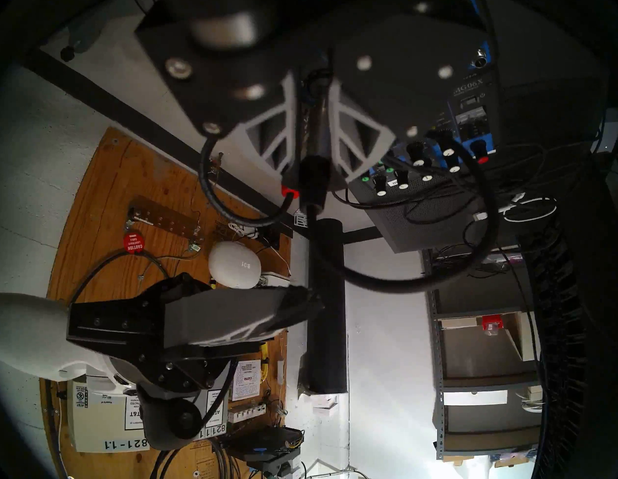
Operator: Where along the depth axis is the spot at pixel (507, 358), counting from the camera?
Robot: 46.6 inches
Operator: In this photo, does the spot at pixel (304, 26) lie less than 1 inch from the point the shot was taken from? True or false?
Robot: false
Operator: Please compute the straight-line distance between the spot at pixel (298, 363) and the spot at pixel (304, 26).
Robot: 68.9 inches
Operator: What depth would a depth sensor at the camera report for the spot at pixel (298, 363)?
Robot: 61.2 inches
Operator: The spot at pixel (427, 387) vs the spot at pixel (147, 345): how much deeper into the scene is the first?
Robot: 48.7 inches
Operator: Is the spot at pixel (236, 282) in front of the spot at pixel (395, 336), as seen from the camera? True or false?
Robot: true
